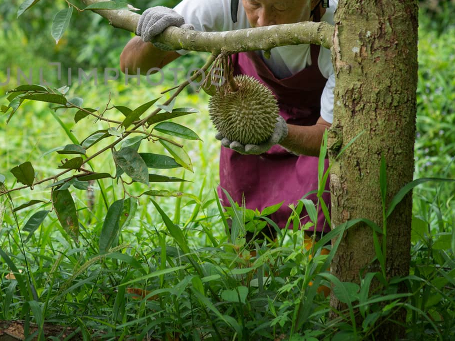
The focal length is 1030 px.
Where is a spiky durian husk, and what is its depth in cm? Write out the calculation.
Pixel: (244, 111)
Edges: (216, 91), (273, 131)
Apparent size = √((273 - 216)² + (131 - 91)²) = 70 px
Physical size ≈ 15.4 cm
Depth = focal length · physical size / apparent size = 1030 · 15.4 / 70 = 226.6 cm
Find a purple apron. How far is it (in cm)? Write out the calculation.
Pixel: (278, 161)
Edges: (270, 217), (312, 44)
Apparent size = √((312 - 270)² + (217 - 44)²) = 178 px
Physical size ≈ 46.2 cm
Depth = focal length · physical size / apparent size = 1030 · 46.2 / 178 = 267.3 cm
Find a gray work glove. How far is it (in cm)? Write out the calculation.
Pixel: (258, 147)
Edges: (226, 147), (288, 132)
Apparent size = √((288 - 226)² + (147 - 132)²) = 64 px
Physical size ≈ 14.3 cm
Depth = focal length · physical size / apparent size = 1030 · 14.3 / 64 = 230.1 cm
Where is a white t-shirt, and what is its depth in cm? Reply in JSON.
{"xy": [280, 58], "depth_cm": 261.1}
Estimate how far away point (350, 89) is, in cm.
187.6
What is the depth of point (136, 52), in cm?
254.7
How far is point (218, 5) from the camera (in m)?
2.602
